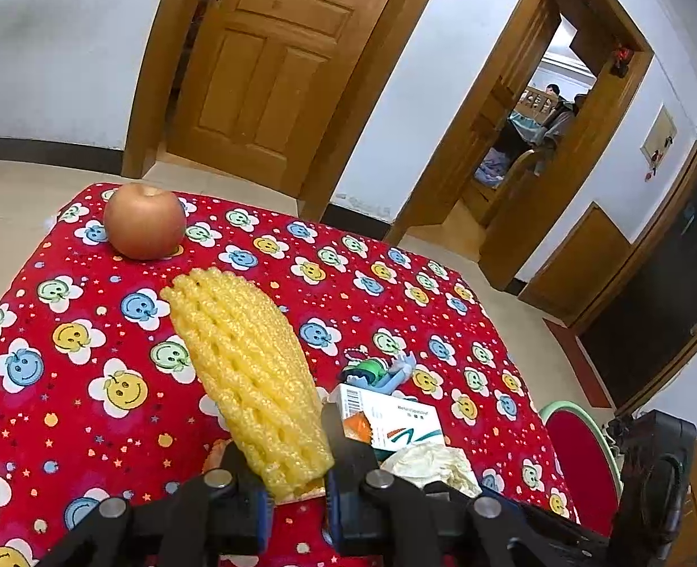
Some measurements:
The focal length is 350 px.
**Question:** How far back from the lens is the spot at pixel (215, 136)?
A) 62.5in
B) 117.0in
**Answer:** A)

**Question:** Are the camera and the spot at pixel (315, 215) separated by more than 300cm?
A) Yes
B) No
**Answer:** B)

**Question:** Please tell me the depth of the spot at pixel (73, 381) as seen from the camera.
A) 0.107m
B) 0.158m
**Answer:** B)

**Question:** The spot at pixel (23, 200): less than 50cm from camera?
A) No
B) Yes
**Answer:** A)

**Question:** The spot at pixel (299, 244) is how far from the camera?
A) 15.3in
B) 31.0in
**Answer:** A)

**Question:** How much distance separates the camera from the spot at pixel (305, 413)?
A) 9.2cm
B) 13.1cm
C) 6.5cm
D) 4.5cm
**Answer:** A)

